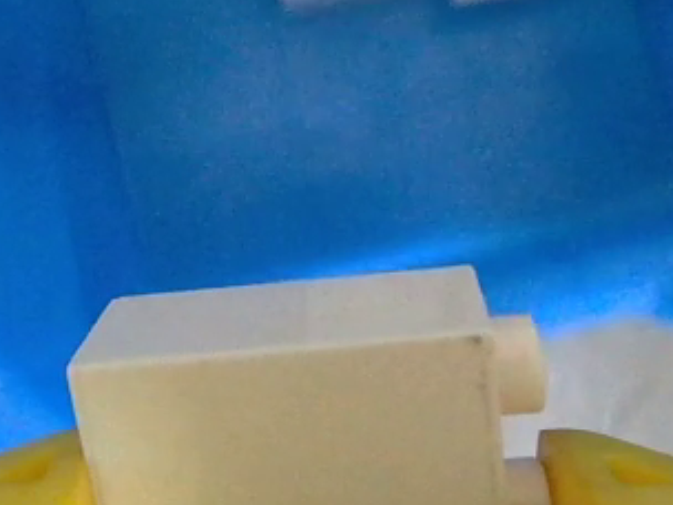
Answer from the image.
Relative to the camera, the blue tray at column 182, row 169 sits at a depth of 0.202 meters.
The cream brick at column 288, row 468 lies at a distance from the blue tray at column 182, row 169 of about 0.133 meters.
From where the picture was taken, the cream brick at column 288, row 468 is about 0.079 meters away.
